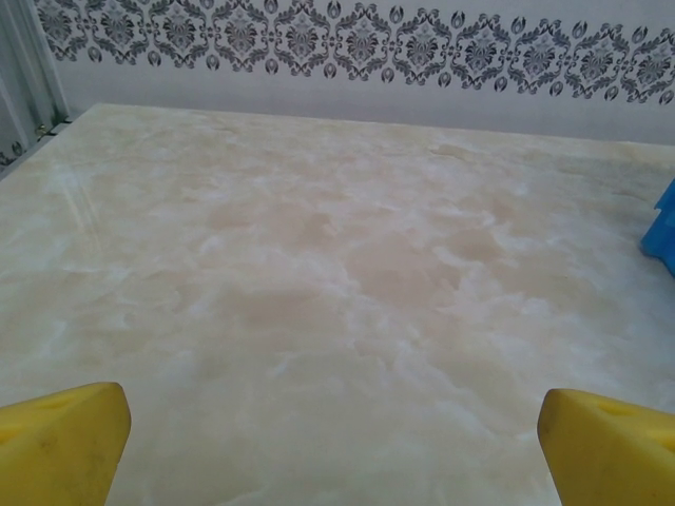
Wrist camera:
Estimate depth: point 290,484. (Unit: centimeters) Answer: 16.3 cm
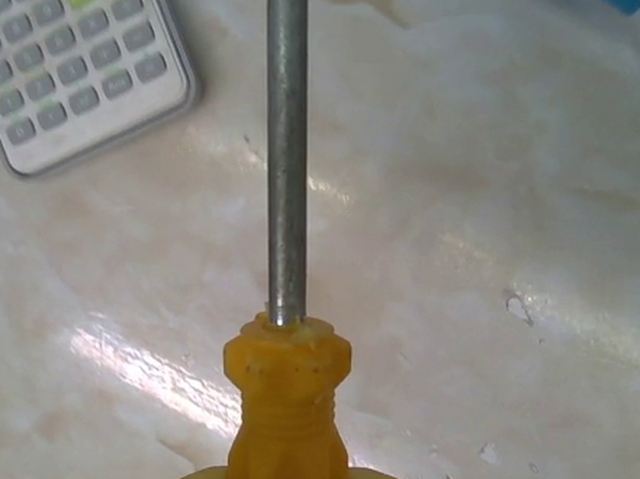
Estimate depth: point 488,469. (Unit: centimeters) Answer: 20.8 cm
